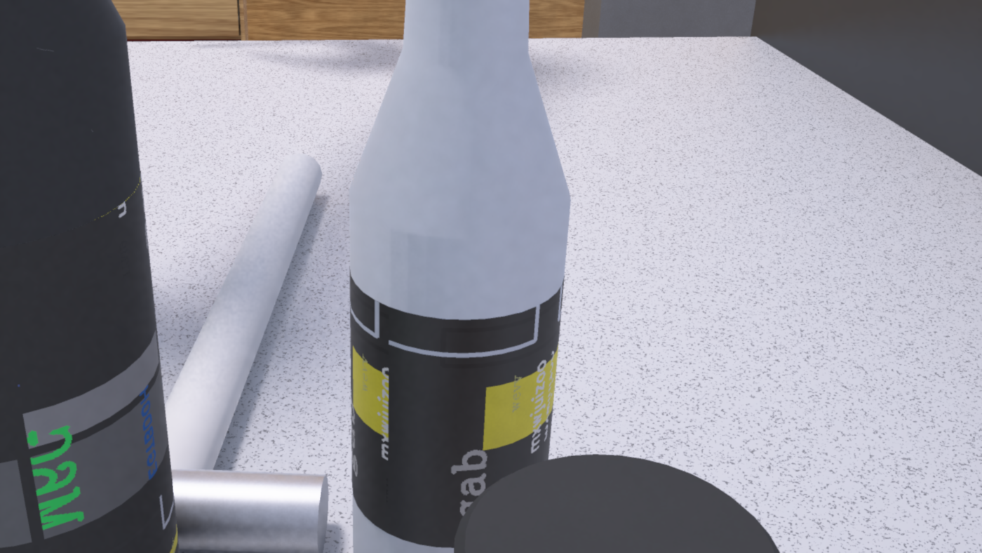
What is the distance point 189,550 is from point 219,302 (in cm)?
13.8

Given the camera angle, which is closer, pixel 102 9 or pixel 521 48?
pixel 102 9

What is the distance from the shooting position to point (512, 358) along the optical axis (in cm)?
29.2

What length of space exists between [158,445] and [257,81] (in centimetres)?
58.5

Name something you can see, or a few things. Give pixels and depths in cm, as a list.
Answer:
- hammer (218, 386): 41.5 cm

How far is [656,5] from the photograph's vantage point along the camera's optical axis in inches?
71.79

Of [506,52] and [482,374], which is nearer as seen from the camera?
[506,52]

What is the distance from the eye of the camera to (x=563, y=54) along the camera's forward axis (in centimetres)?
94.3

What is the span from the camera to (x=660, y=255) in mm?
592

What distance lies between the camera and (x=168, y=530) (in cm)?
30.1

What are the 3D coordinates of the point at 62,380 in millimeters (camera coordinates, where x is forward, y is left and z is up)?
(248, 97, -24)

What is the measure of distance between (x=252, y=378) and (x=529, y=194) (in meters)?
0.226

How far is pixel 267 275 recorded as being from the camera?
50.0 cm

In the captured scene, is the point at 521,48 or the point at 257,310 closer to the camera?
the point at 521,48

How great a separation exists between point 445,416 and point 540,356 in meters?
0.031

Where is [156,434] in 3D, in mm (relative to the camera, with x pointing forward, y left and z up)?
(285, 87, -41)

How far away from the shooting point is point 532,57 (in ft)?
3.047

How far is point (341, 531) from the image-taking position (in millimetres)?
380
